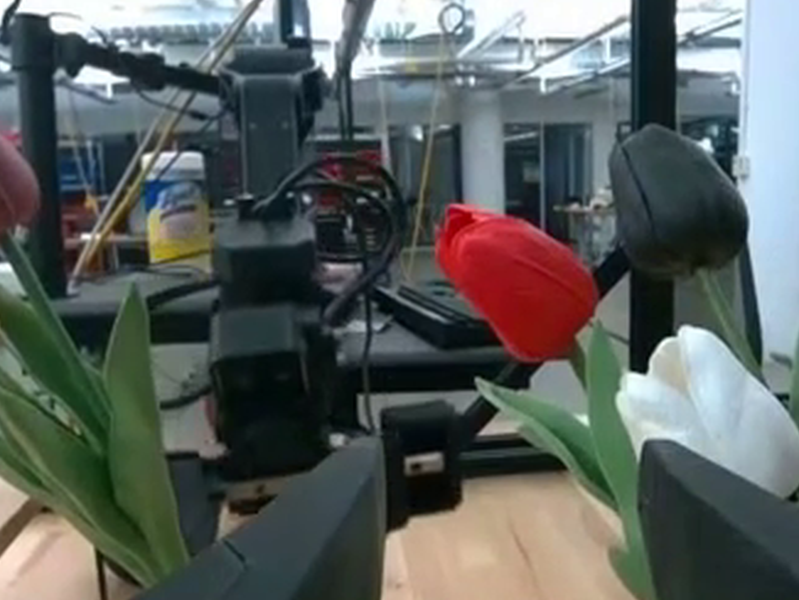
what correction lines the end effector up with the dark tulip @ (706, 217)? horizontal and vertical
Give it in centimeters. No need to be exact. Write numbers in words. Seven centimetres right and one centimetre up.
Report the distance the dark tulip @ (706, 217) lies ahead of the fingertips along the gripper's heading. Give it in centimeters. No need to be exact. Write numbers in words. Fifteen centimetres.
